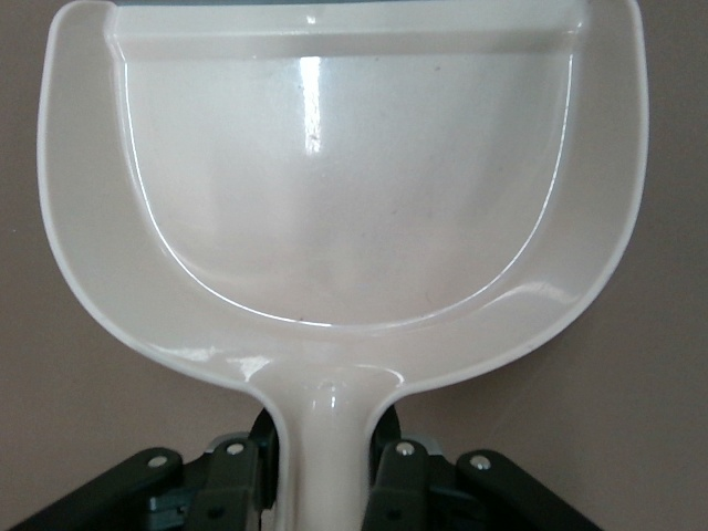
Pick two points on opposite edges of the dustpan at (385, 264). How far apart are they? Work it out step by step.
Actual size ≈ 19.1 cm
Edges: (60, 266), (615, 264)
Size in the image = √((615 − 60)² + (266 − 264)²) = 555 px
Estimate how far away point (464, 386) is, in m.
0.19
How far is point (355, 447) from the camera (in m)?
0.13
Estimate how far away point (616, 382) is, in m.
0.19
